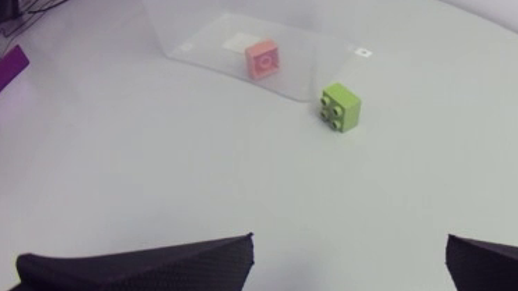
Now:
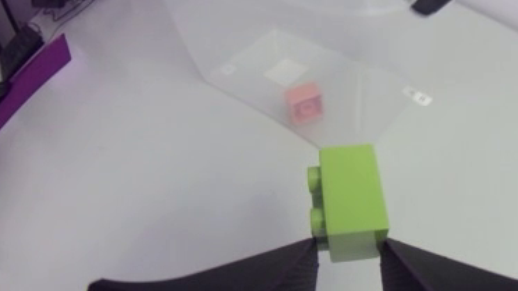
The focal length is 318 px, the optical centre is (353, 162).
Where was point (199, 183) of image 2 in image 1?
[170, 136]
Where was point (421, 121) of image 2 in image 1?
[366, 70]
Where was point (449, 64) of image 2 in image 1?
[385, 28]
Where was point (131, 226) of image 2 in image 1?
[105, 184]
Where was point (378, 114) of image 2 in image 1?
[329, 55]
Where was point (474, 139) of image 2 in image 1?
[414, 80]
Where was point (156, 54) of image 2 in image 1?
[116, 46]
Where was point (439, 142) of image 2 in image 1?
[384, 83]
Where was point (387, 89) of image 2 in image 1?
[336, 32]
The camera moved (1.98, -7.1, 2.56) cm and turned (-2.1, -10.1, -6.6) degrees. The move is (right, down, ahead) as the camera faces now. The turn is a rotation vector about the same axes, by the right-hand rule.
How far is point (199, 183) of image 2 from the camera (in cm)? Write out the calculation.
Same point in image 1: (170, 136)
Lens distortion: too large to triangulate
Depth by eye ~ 26.6 cm
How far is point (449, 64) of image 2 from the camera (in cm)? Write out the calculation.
Same point in image 1: (385, 28)
Lens distortion: too large to triangulate
Depth by eye ~ 37.1 cm
